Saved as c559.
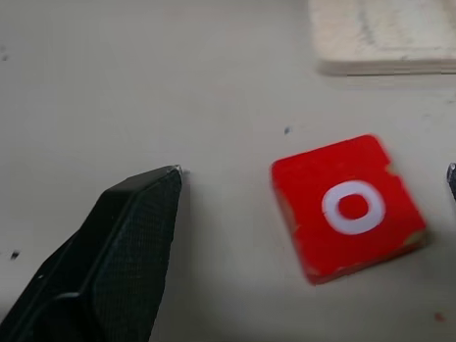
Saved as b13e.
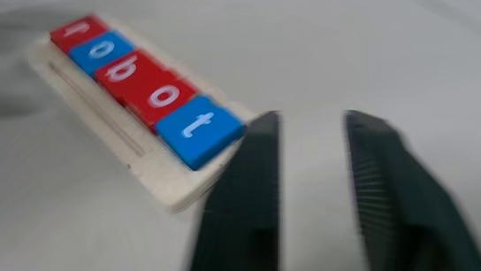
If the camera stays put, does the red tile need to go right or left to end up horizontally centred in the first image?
left

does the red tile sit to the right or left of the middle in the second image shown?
left

